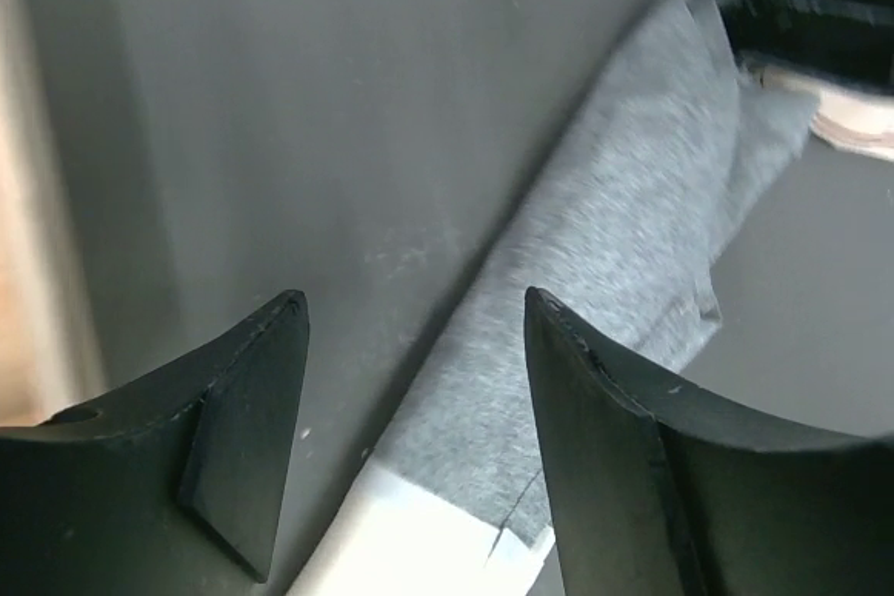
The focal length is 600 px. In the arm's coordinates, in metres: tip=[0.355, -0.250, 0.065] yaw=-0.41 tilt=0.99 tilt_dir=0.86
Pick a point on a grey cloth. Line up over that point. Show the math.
Grey cloth: pixel (659, 168)
Where the gripper would land: (354, 294)
Error right in the picture ≈ 0.109 m
Error up in the picture ≈ 0.044 m
Picture right, in the arm's axes = (cos(yaw), sin(yaw)) = (cos(-0.41), sin(-0.41)) = (0.917, -0.399)
Picture up, in the arm's axes = (-sin(yaw), cos(yaw)) = (0.399, 0.917)
Move = error right · picture right + error up · picture up = 0.109 · (0.917, -0.399) + 0.044 · (0.399, 0.917) = (0.118, -0.003) m
Target = tip + move = (0.355, -0.250) + (0.118, -0.003) = (0.473, -0.253) m
Distance to move = √(0.118² + (-0.003)²) = 0.118 m
Already lined up (within 0.02 m)? 0.118 ≥ 0.02, so no
